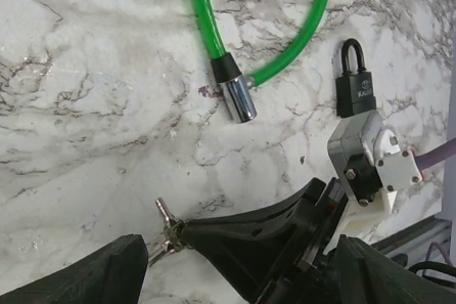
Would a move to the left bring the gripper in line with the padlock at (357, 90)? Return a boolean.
False

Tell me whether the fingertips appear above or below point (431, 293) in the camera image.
Above

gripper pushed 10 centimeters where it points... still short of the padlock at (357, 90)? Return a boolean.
True

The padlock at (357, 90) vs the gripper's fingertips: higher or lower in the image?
Higher

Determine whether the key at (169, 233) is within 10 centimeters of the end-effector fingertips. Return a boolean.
False

